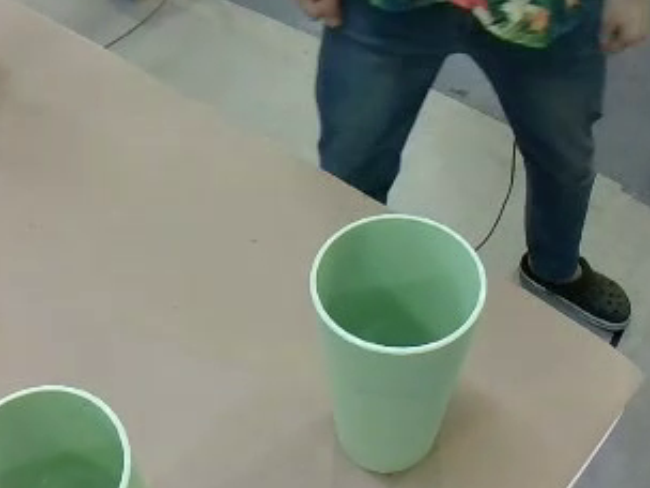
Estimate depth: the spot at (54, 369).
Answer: 54.0 cm.
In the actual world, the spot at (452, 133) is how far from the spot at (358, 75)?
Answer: 103.5 cm.
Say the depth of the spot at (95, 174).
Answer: 67.5 cm.
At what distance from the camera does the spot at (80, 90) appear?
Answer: 76.0 cm.
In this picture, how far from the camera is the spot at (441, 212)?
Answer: 188.9 cm.
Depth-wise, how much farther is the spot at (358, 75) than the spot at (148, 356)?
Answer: 54.6 cm.
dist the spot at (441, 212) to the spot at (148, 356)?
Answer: 141.4 cm.
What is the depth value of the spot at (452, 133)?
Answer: 208.2 cm.
